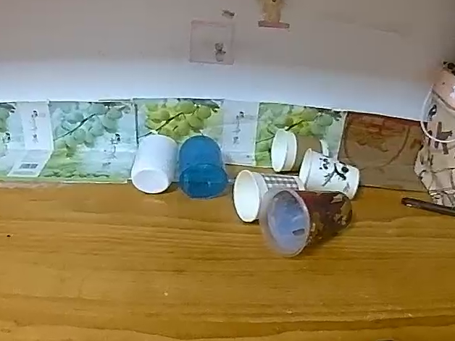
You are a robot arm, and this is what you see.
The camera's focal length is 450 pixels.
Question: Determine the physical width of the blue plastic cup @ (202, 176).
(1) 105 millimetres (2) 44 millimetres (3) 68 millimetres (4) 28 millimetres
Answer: 3

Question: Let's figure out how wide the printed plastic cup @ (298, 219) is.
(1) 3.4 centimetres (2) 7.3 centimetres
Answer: 2

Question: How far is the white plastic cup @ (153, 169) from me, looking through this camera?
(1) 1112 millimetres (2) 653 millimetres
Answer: 2

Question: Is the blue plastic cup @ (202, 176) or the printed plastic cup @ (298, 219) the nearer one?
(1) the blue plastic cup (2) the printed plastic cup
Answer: 2

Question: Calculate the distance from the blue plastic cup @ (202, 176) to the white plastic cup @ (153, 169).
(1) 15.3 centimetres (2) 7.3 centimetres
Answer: 2

